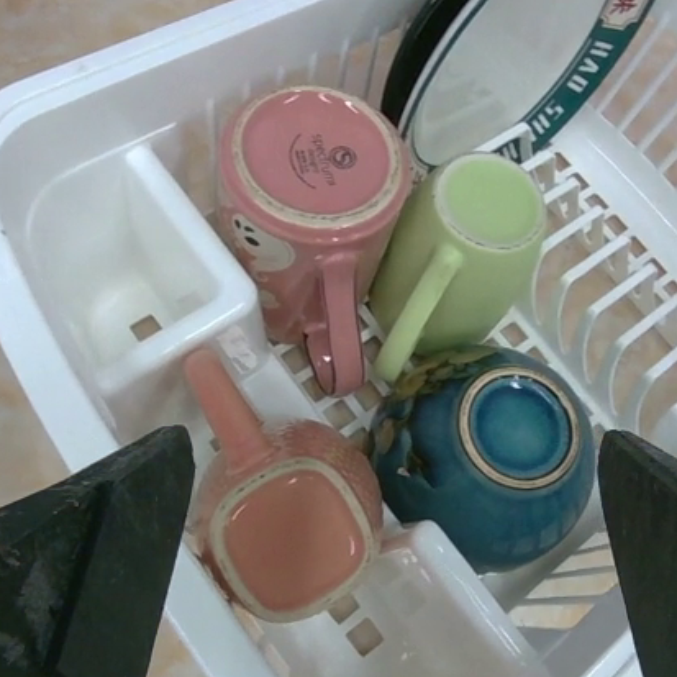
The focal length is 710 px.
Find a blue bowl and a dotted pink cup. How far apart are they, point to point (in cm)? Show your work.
Blue bowl: at (482, 459), depth ~ 32.8 cm
Dotted pink cup: at (313, 153), depth ~ 31.4 cm
Offset in the image plane ~ 15.8 cm
Depth offset = 32.8 - 31.4 = 1.4 cm
Total distance = sqrt(offset in the image plane**2 + depth offset**2) = sqrt(15.8**2 + 1.4**2) = 15.9 cm
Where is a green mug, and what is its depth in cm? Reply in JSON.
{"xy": [458, 266], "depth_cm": 33.1}
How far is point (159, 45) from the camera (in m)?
0.293
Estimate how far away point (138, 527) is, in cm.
11.9
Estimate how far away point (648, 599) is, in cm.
12.0
